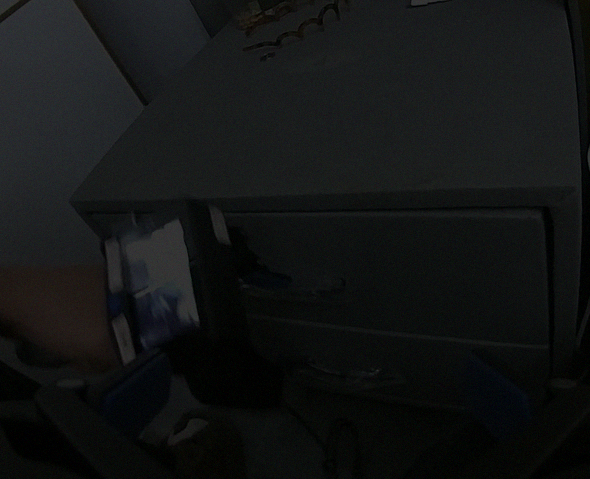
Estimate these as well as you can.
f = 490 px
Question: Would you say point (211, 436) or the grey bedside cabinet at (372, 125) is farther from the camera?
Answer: point (211, 436)

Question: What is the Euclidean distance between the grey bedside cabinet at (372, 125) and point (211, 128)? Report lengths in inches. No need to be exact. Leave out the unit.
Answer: 7

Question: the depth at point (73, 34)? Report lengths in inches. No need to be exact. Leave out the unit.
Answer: 23

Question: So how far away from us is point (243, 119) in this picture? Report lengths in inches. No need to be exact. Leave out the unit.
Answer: 17

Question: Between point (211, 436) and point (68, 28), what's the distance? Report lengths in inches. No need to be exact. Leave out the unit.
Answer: 25

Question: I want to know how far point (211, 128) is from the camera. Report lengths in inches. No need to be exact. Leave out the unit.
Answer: 18

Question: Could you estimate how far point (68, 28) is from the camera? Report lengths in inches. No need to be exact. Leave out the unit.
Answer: 23

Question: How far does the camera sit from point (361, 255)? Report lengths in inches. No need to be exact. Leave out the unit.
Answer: 14

